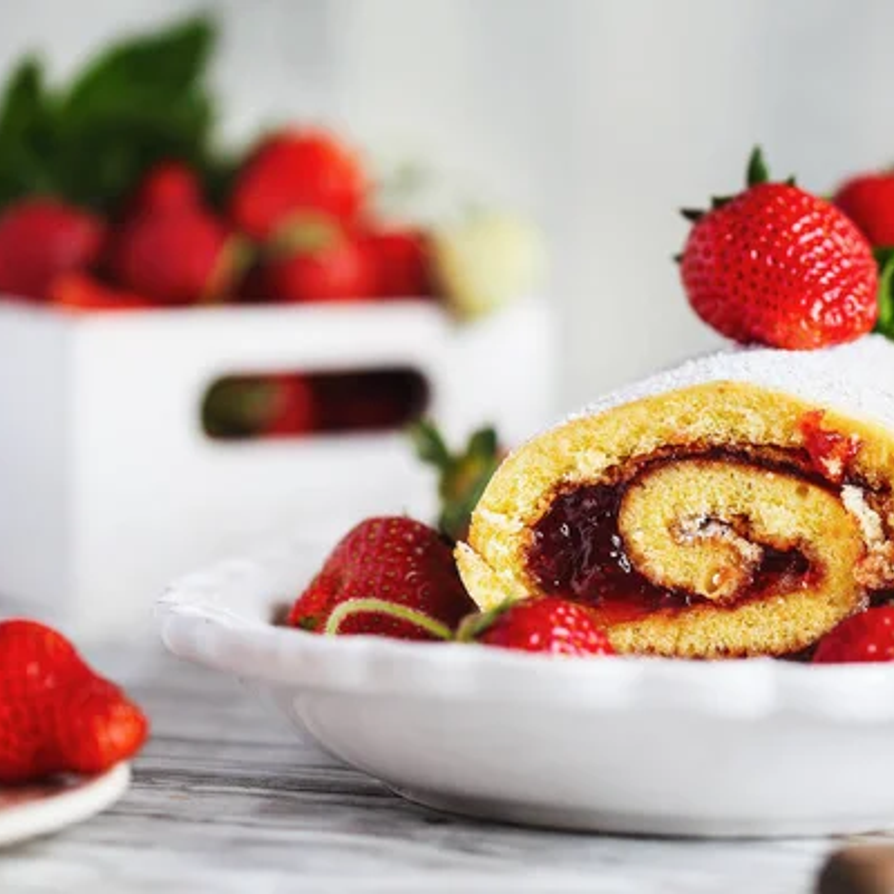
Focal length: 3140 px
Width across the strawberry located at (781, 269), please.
1.5 in
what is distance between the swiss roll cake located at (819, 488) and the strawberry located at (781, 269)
2.4 in
